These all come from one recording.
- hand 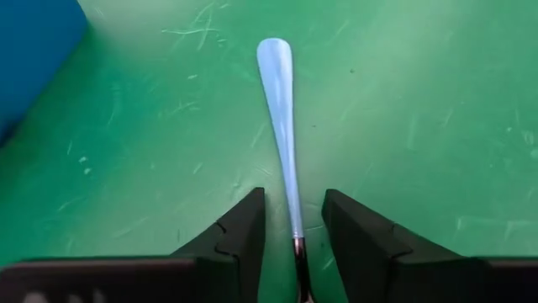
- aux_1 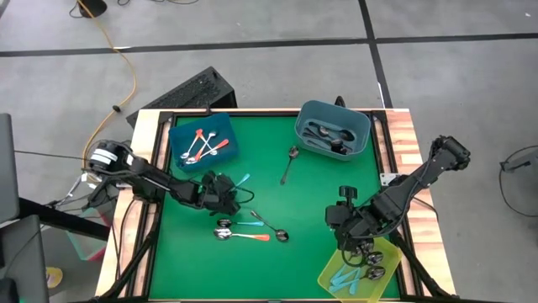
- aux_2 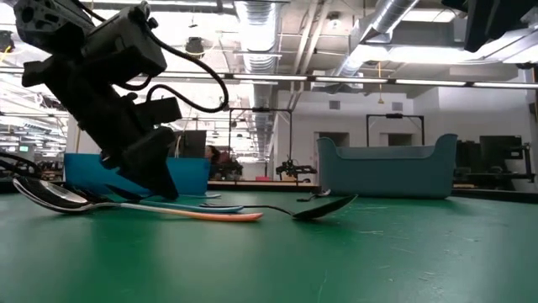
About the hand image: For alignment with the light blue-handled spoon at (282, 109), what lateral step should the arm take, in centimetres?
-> Left: 0.6 centimeters.
